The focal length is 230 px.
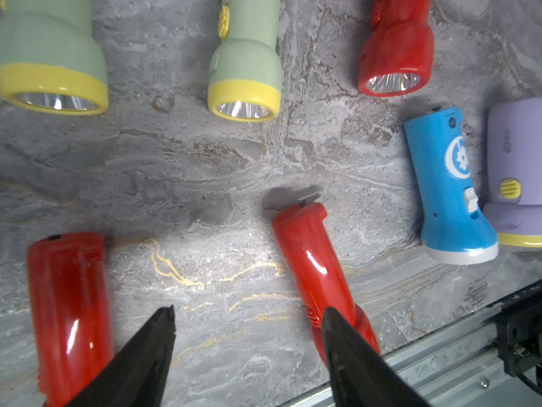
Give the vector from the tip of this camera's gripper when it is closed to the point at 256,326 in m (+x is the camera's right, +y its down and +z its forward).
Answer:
(-0.003, 0.049, 0.094)

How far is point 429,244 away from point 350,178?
0.087 m

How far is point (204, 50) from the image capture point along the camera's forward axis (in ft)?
0.489

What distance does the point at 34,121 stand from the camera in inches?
4.85

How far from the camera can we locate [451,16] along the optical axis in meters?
0.212

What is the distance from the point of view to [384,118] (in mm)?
205

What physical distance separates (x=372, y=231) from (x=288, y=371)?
138mm

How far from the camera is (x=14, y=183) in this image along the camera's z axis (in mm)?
124

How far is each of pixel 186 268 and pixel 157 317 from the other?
0.083m

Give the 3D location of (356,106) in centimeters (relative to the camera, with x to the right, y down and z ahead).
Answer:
(7.0, -7.6, 19.4)

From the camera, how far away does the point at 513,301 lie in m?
0.291

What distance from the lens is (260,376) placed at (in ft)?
0.652

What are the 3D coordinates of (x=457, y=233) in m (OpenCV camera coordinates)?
(0.146, 0.022, 0.197)

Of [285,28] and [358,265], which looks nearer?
[285,28]

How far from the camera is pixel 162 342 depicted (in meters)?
0.083

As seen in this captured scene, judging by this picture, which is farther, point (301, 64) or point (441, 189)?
point (441, 189)

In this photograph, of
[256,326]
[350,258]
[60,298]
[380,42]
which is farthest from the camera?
[350,258]

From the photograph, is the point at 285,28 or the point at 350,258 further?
the point at 350,258

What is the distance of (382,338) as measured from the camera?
0.777 ft

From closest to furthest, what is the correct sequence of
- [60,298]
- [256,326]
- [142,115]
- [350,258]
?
[60,298]
[142,115]
[256,326]
[350,258]

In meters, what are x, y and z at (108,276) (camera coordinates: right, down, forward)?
(-0.113, 0.047, 0.149)

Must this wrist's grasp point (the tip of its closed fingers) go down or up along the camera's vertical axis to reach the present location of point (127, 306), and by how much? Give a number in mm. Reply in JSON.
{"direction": "down", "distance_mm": 23}

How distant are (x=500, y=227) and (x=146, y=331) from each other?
29.8 cm

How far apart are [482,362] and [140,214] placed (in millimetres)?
385

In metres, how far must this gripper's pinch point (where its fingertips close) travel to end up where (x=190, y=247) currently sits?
0.086

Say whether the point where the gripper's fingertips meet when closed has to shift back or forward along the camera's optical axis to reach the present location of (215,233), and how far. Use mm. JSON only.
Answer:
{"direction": "forward", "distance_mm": 73}

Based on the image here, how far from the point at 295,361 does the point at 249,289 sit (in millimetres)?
78
